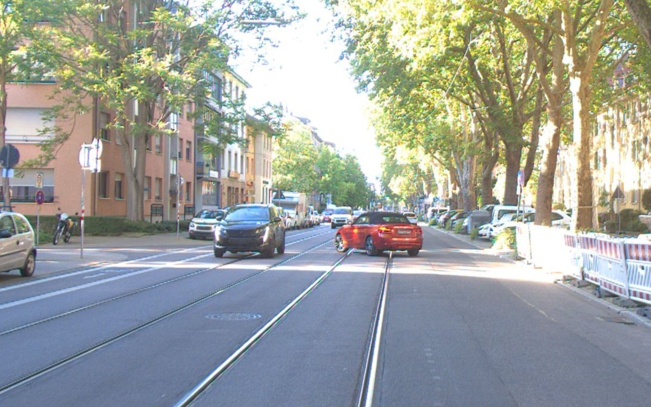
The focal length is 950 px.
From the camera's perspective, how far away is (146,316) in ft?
44.7

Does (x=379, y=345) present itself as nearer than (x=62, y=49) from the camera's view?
Yes

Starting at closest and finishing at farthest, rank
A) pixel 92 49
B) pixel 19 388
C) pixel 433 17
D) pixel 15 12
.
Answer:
pixel 19 388, pixel 433 17, pixel 15 12, pixel 92 49

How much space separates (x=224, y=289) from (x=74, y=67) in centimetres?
2487

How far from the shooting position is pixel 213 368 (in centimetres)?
935

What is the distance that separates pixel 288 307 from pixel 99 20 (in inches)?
1492

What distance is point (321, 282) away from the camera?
67.0ft

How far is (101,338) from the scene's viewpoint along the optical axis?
11480 mm

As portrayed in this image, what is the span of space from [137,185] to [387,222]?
20.8 metres

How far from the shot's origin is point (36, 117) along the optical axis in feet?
163

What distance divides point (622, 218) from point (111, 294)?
5103cm

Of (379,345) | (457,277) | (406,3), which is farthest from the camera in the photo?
(406,3)

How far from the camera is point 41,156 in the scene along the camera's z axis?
4454cm

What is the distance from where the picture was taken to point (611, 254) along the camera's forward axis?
17.0 metres

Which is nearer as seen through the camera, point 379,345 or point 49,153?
point 379,345

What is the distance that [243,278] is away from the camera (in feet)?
69.1

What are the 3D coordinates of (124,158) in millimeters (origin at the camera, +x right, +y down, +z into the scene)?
(-11163, -2445, 55015)

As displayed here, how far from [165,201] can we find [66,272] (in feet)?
134

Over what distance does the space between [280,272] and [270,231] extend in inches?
293

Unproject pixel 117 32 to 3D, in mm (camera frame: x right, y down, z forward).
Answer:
(-10112, -8034, 48192)

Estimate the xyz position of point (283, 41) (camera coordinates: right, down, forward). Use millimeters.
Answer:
(-2102, -7834, 48780)

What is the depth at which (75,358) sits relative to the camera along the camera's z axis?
989cm

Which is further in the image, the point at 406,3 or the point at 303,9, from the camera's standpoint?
the point at 303,9
